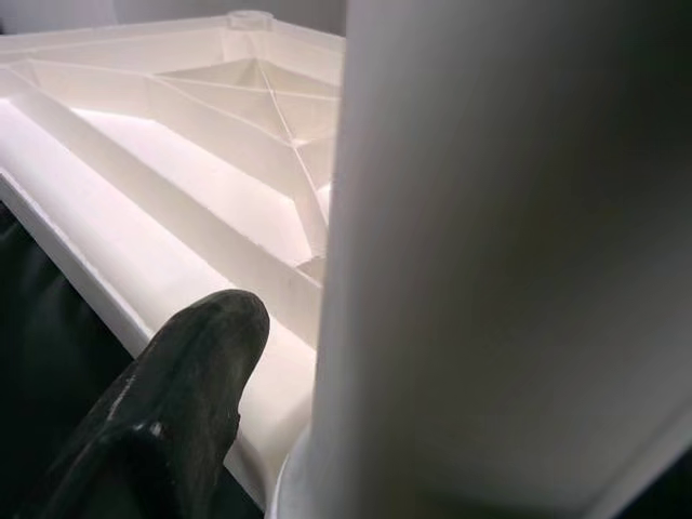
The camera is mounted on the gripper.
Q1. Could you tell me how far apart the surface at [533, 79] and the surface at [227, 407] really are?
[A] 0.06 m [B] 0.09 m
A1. B

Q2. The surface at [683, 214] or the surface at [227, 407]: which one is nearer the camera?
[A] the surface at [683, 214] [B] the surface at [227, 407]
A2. B

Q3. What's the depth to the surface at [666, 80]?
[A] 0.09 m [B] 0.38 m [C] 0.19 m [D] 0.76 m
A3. A

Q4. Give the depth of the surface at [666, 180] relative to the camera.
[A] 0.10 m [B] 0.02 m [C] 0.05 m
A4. A

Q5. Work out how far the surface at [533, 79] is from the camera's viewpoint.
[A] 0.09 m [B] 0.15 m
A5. A

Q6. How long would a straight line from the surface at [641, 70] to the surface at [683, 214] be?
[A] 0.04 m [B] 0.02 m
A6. A

